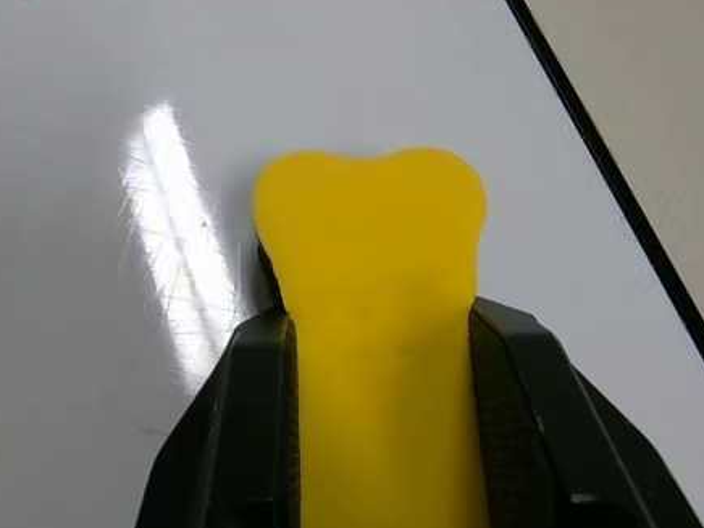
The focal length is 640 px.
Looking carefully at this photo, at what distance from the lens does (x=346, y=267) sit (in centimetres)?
9.6

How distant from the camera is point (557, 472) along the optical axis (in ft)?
0.210

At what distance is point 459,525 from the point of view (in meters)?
0.084

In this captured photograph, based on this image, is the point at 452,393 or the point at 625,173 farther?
the point at 625,173

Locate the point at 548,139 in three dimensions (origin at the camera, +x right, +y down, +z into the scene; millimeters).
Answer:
(38, -24, 128)

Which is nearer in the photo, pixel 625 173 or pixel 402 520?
pixel 402 520

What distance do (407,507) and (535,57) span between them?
3.77 inches

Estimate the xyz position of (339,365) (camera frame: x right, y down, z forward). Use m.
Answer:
(-0.002, 0.014, 0.091)

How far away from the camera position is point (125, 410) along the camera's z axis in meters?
0.100

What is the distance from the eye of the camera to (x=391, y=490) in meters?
0.084

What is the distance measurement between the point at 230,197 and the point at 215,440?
0.058m

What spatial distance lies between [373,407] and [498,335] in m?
0.020

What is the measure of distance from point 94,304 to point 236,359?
0.038 metres

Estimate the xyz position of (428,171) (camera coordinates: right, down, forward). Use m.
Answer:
(0.012, -0.015, 0.102)

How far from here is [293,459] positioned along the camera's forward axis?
2.69 inches

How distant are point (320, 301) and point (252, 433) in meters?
0.030

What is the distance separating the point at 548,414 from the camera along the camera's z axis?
0.228 ft

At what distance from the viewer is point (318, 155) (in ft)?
0.330

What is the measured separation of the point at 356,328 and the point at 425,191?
25 millimetres

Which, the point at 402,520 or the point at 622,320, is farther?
the point at 622,320

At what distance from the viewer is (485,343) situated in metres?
0.087
